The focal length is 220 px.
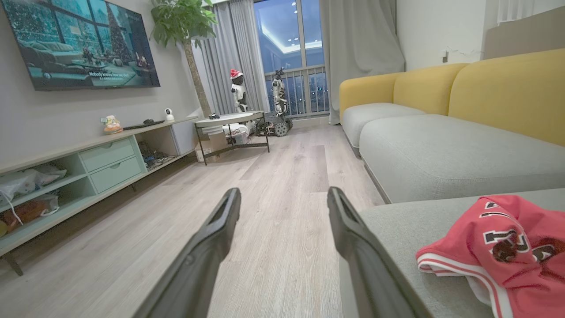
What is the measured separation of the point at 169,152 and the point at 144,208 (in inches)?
30.31

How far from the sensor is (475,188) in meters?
0.603

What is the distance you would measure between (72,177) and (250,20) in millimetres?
3204

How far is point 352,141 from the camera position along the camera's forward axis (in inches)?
74.15

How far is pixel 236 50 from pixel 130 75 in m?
1.874

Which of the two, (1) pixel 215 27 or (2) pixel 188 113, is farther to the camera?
(1) pixel 215 27

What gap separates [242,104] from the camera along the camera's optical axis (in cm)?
340.4

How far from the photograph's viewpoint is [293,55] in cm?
370.9

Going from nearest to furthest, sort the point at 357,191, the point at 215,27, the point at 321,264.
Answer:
the point at 321,264 < the point at 357,191 < the point at 215,27

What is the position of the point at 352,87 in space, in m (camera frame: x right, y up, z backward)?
(0.868, 0.891, -2.697)

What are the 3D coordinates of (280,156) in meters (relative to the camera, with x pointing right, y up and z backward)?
(-0.017, 0.036, -2.277)

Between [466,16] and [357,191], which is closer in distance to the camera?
[357,191]

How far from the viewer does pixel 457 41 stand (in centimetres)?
180.3

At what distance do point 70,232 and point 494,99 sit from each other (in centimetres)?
258.5

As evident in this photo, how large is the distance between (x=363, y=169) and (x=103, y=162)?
1.826m

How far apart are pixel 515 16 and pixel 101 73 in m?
3.138

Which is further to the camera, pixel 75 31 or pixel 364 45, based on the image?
pixel 364 45

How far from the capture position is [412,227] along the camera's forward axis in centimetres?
42.5

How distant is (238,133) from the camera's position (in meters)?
3.040

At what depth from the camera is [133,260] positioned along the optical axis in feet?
3.346

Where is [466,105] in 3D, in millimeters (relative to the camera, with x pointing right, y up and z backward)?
(1128, 335, -1324)

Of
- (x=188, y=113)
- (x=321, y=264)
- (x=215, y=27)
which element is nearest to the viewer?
(x=321, y=264)

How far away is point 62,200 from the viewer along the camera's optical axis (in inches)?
55.33
